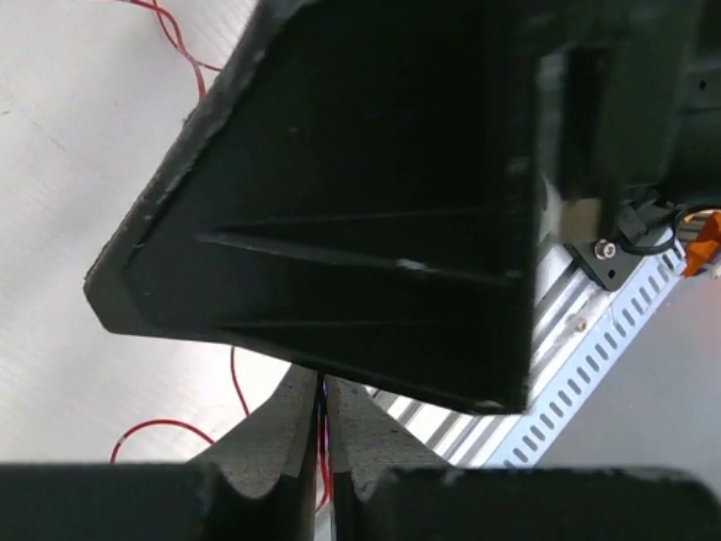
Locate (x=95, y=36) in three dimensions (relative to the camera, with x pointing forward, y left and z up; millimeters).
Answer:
(269, 127, 112)

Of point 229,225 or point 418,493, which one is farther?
point 229,225

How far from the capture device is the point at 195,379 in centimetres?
31.1

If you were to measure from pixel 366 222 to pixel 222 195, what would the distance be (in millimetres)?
23

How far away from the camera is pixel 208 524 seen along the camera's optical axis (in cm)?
3.3

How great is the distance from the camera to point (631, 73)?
8.7 centimetres

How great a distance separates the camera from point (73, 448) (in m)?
0.290

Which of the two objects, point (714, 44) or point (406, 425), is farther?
point (406, 425)

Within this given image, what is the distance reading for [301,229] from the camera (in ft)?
0.293

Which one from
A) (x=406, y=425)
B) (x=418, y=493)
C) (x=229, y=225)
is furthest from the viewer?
(x=406, y=425)

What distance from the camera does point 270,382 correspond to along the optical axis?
32.9cm

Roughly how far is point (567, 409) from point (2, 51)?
413 mm

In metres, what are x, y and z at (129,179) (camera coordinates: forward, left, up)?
(0.284, 0.117, 0.046)

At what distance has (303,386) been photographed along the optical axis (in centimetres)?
11.3

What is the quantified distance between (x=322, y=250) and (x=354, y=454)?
3.1 centimetres

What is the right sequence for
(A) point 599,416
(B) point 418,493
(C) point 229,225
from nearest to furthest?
(B) point 418,493 < (C) point 229,225 < (A) point 599,416

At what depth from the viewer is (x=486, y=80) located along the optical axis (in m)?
0.069

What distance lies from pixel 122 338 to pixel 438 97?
26.5 centimetres

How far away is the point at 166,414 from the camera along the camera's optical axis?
307 mm

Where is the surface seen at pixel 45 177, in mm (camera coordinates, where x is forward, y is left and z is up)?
(269, 153, 45)

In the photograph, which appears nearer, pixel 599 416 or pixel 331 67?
pixel 331 67

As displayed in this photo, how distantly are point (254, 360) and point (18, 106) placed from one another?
17.5 cm

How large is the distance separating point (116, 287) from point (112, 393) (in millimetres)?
217
